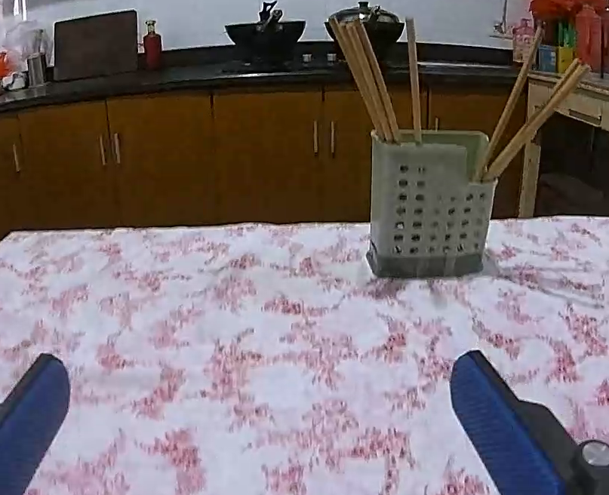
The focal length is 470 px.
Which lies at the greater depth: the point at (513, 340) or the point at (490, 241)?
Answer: The point at (490, 241).
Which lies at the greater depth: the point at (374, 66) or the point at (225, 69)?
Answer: The point at (225, 69).
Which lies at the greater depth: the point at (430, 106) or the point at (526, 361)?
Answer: The point at (430, 106).
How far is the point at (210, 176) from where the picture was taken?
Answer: 1.624 m.
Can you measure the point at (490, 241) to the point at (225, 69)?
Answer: 1.389 m.
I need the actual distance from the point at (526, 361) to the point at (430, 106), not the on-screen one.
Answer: 1.390 m.
